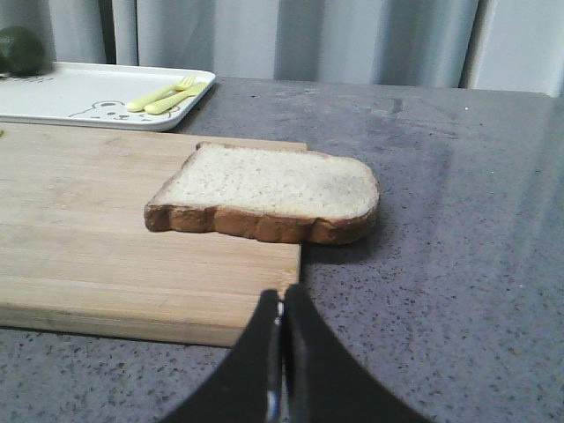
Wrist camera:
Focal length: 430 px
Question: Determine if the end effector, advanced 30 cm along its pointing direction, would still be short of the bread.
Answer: no

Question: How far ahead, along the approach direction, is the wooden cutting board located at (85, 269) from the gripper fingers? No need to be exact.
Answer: approximately 10 cm

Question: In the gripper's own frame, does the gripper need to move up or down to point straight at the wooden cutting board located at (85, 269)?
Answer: down

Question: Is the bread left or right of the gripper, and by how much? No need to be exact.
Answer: left by 1 cm

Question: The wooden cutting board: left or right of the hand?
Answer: left

